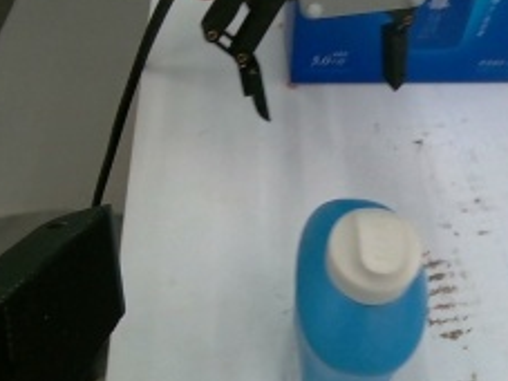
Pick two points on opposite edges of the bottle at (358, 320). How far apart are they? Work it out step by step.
True size ≈ 4.8 cm
Edges: (297, 319), (424, 322)
Apparent size = √((424 - 297)² + (322 - 319)²) = 127 px
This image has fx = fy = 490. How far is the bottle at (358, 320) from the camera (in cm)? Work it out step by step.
Depth = focal length × true size / apparent size = 490 × 4.8 / 127 = 18.5 cm
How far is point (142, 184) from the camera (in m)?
0.406
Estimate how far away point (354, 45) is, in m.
0.452
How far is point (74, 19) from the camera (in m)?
1.496
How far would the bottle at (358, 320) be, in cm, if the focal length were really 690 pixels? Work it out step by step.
Depth = focal length × true size / apparent size = 690 × 4.8 / 127 = 26.1 cm
